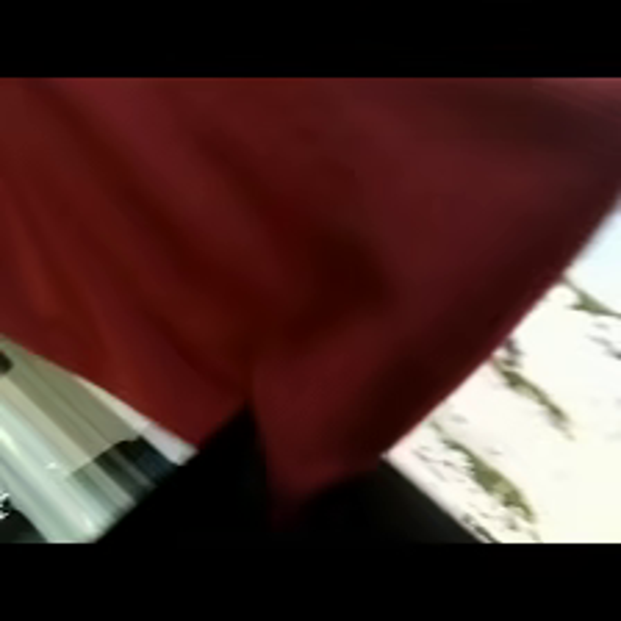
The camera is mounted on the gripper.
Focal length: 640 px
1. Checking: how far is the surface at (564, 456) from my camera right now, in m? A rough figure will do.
0.12 meters.
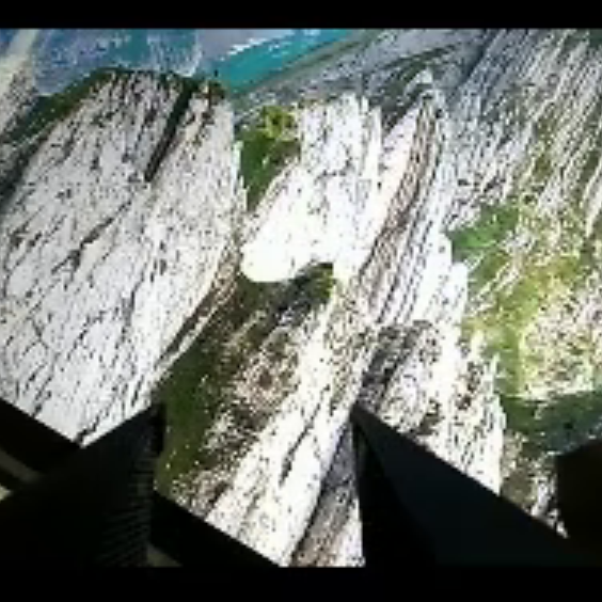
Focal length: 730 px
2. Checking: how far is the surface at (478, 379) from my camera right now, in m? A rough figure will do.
0.54 meters.
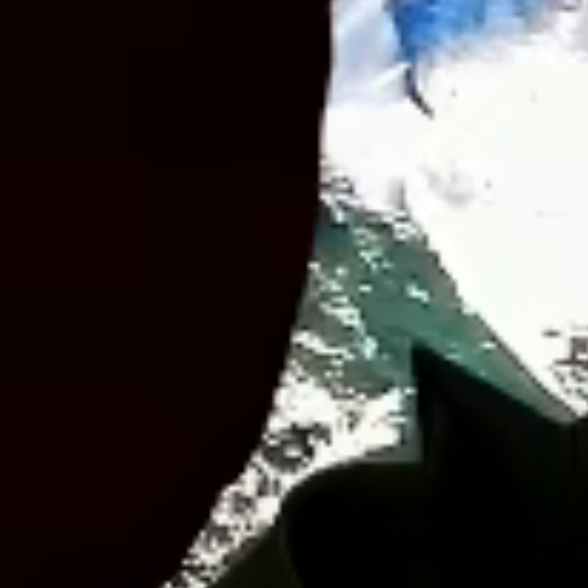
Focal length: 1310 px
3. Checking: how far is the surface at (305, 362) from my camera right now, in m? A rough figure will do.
0.41 meters.
